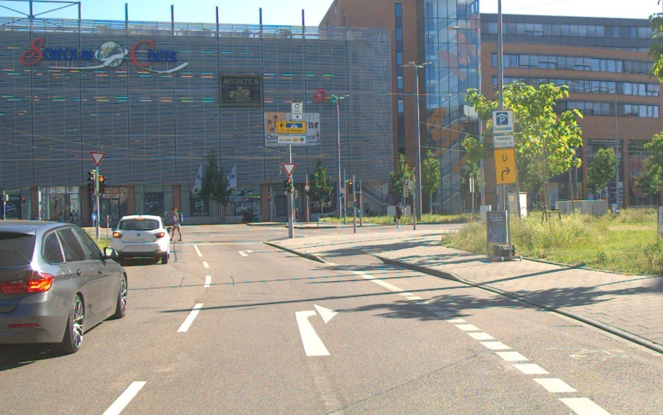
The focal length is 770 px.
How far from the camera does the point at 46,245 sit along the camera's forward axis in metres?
8.23

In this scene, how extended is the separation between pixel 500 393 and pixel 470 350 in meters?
1.98

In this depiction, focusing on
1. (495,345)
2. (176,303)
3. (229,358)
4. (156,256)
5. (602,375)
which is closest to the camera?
(602,375)

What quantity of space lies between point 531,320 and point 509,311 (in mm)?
1027

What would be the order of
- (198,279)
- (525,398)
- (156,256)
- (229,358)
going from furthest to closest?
(156,256) > (198,279) > (229,358) > (525,398)

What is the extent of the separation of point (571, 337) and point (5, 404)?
604 cm

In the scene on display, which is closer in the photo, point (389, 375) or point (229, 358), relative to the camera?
point (389, 375)

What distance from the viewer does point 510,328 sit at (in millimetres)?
9857

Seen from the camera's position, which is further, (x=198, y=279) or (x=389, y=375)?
(x=198, y=279)

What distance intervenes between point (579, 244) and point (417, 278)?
7.76 m

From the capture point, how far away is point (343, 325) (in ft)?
34.2

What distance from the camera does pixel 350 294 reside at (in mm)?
14258

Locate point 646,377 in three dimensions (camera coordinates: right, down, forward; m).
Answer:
(2.84, 1.47, 6.80)

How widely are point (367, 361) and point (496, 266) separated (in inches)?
453

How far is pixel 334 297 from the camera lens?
45.4ft

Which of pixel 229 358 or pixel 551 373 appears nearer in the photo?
pixel 551 373

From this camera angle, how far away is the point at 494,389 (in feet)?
21.5

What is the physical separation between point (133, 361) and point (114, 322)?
3.04m

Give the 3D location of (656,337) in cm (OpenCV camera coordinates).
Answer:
(382, 146, 885)

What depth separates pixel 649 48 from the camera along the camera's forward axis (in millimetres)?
16065

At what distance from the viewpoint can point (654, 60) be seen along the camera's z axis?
16238 mm

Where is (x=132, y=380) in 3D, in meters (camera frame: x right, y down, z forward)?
(-1.81, 1.50, 7.19)

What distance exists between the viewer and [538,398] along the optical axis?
20.0 feet
